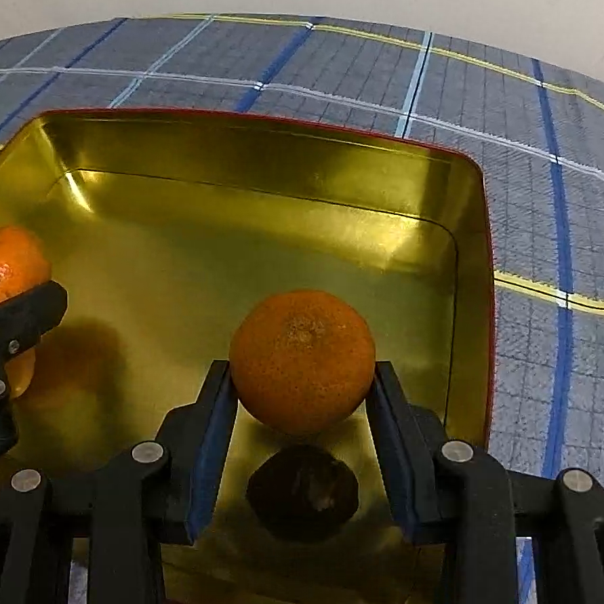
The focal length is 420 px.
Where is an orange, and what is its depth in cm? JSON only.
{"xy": [301, 355], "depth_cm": 10.3}
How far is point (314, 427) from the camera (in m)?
0.11
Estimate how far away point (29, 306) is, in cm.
12.7
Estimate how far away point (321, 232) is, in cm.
20.1
